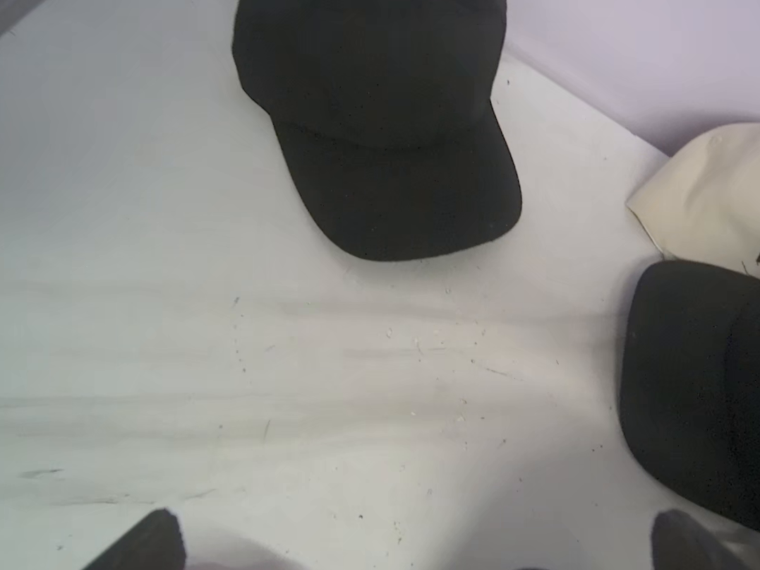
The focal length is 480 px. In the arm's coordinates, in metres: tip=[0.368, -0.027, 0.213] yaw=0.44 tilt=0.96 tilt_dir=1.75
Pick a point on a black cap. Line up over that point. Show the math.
Black cap: pixel (370, 31)
Where the gripper would land: (303, 519)
Gap right in the picture ≈ 0.005 m
Gap up in the picture ≈ 0.259 m
Picture right, in the arm's axes = (cos(yaw), sin(yaw)) = (cos(0.44), sin(0.44)) = (0.905, 0.426)
Picture up, in the arm's axes = (-sin(yaw), cos(yaw)) = (-0.426, 0.905)
Move = gap right × picture right + gap up × picture up = 0.005 × (0.905, 0.426) + 0.259 × (-0.426, 0.905) = (-0.106, 0.237) m
Goal = tip + move = (0.368, -0.027) + (-0.106, 0.237) = (0.262, 0.210) m
Length of the move = √((-0.106)² + 0.237²) = 0.260 m
Lined up to begin with (within 0.02 m)? 0.260 ≥ 0.02, so no
